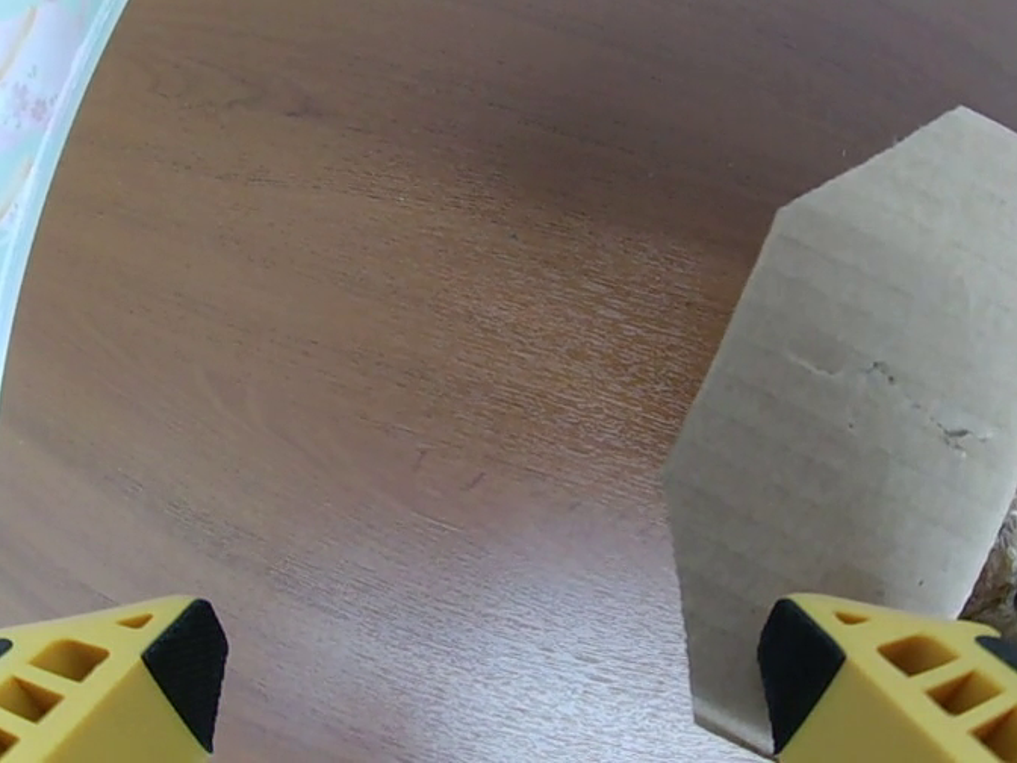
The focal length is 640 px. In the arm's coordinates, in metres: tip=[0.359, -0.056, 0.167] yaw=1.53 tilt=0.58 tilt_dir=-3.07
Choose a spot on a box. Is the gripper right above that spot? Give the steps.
Box: at (846, 460)
Spot straight below the gripper: (531, 480)
Offset right in the image ≈ 0.054 m
Offset up in the image ≈ 0.025 m
Image right, in the arm's axes = (cos(yaw), sin(yaw)) = (cos(1.53), sin(1.53)) = (0.041, 0.999)
Image up, in the arm's axes = (-sin(yaw), cos(yaw)) = (-0.999, 0.041)
Move = offset right × image right + offset up × image up = 0.054 × (0.041, 0.999) + 0.025 × (-0.999, 0.041) = (-0.023, 0.055) m
Goal = tip + move = (0.359, -0.056) + (-0.023, 0.055) = (0.336, -0.001) m
Distance to move = √((-0.023)² + 0.055²) = 0.060 m
Lined up (within 0.02 m)? 0.060 ≥ 0.02, so no
